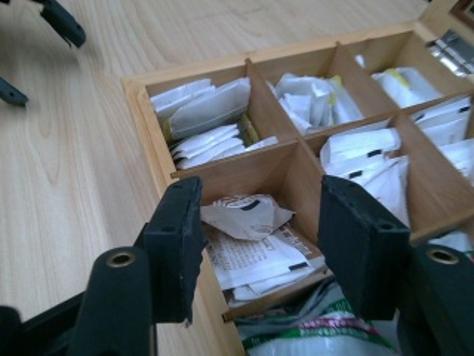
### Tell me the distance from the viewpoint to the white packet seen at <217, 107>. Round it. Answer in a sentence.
It's about 8 inches away.

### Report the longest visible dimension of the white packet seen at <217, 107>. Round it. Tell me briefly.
2 inches end to end.

